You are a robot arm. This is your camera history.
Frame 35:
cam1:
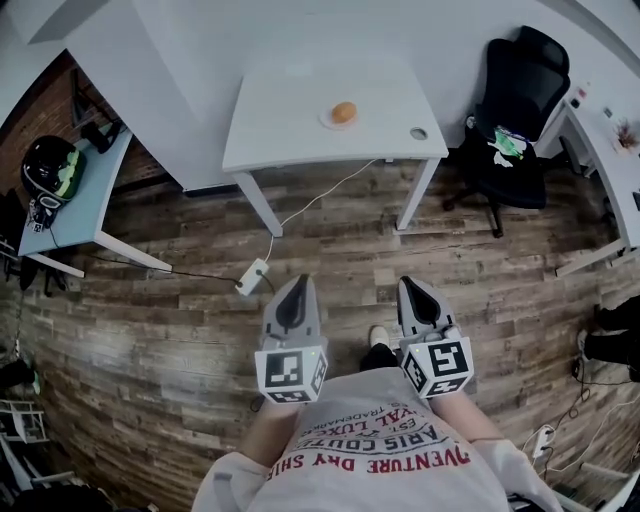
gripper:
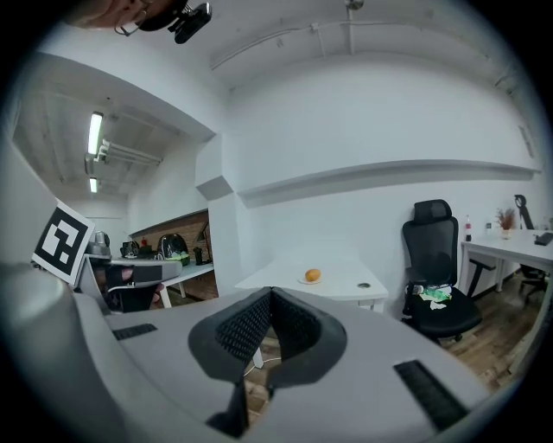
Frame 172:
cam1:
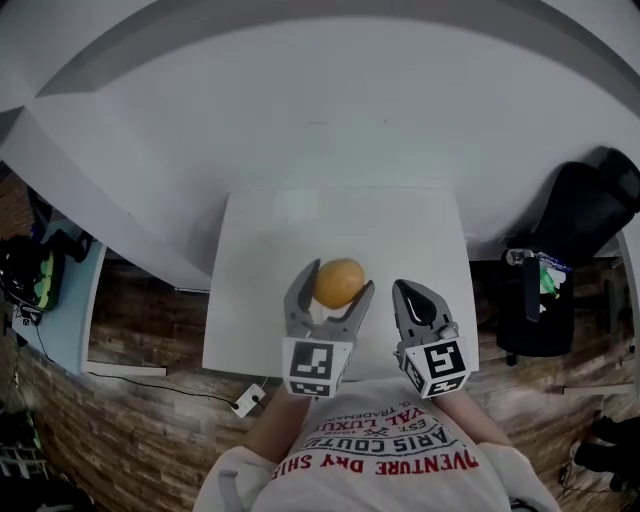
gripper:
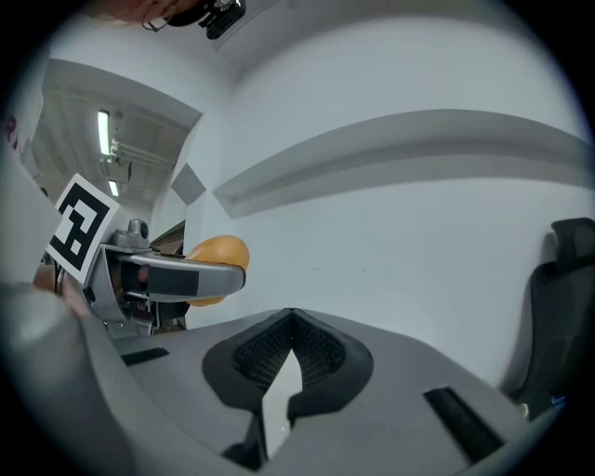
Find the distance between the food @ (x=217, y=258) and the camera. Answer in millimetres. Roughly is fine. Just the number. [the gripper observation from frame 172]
120
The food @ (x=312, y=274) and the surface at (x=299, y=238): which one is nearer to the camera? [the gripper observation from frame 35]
food @ (x=312, y=274)
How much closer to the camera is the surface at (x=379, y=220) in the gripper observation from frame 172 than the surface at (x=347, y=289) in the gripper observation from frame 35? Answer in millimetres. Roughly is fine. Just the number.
115
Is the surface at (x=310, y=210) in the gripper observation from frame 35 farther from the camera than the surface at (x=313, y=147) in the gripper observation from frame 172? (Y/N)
Y
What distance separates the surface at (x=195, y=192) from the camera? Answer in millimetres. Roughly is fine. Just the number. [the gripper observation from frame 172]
770
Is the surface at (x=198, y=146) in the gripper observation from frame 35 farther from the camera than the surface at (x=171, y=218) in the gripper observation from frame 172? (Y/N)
N
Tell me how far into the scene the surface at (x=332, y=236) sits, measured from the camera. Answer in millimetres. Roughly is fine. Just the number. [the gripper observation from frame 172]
500
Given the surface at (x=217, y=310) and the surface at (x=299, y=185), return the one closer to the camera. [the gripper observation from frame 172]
surface at (x=299, y=185)
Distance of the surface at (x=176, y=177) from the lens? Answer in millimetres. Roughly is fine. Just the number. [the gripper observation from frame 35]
1740
